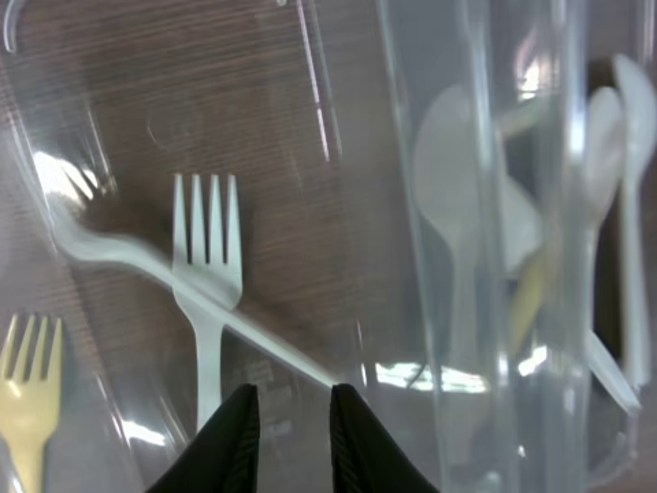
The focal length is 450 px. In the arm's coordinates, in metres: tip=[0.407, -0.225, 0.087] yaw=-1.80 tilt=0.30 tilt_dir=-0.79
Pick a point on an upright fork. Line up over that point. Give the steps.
Upright fork: at (205, 254)
Where the gripper would land: (259, 282)
Offset right in the image ≈ -0.022 m
Offset up in the image ≈ 0.013 m
Image right, in the arm's axes = (cos(yaw), sin(yaw)) = (cos(-1.80), sin(-1.80)) = (-0.227, -0.974)
Image up, in the arm's axes = (-sin(yaw), cos(yaw)) = (0.974, -0.227)
Move = offset right × image right + offset up × image up = -0.022 × (-0.227, -0.974) + 0.013 × (0.974, -0.227) = (0.018, 0.018) m
New position = tip + move = (0.407, -0.225) + (0.018, 0.018) = (0.425, -0.207) m
Distance to move = √(0.018² + 0.018²) = 0.025 m
Already lined up (within 0.02 m)? 0.025 ≥ 0.02, so no
